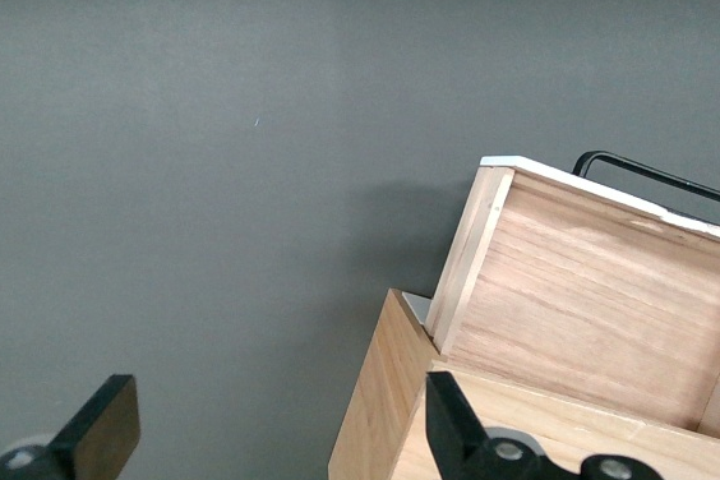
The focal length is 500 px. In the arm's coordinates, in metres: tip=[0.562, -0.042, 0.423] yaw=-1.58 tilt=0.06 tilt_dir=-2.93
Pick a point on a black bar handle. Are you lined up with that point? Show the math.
Black bar handle: pixel (590, 156)
Spot straight below the gripper: (302, 219)
Error right in the picture ≈ 0.263 m
Error up in the picture ≈ 0.073 m
Picture right, in the arm's axes = (cos(yaw), sin(yaw)) = (cos(-1.58), sin(-1.58)) = (-0.009, -1.000)
Picture up, in the arm's axes = (-sin(yaw), cos(yaw)) = (1.000, -0.009)
Move = error right × picture right + error up × picture up = 0.263 × (-0.009, -1.000) + 0.073 × (1.000, -0.009) = (0.071, -0.264) m
Goal = tip + move = (0.562, -0.042) + (0.071, -0.264) = (0.633, -0.306) m
Distance to move = √(0.071² + (-0.264)²) = 0.273 m
Lined up (within 0.02 m)? 0.273 ≥ 0.02, so no
